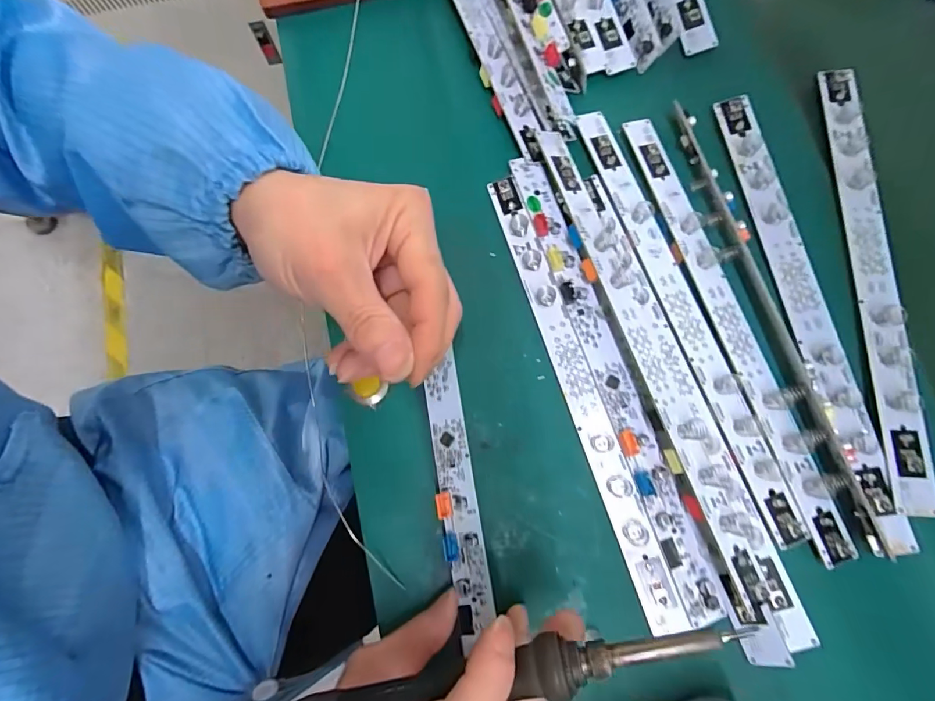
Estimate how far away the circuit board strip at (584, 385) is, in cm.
26.9
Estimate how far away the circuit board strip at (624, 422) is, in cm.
26.7
